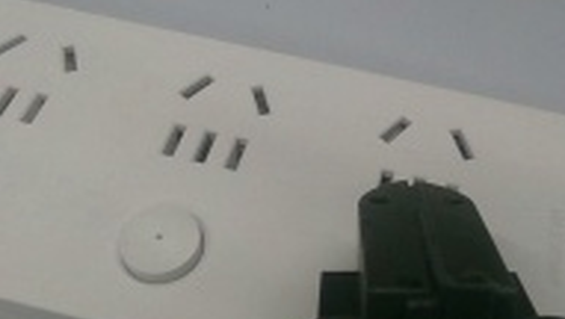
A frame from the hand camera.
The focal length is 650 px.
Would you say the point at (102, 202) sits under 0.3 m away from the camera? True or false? True
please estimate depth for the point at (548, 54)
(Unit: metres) 0.186 m
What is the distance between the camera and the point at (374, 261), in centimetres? 7.8 cm
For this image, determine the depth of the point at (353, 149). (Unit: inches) 5.0 in
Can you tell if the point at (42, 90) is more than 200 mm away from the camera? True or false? False
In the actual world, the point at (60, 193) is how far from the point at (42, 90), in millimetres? 26 mm
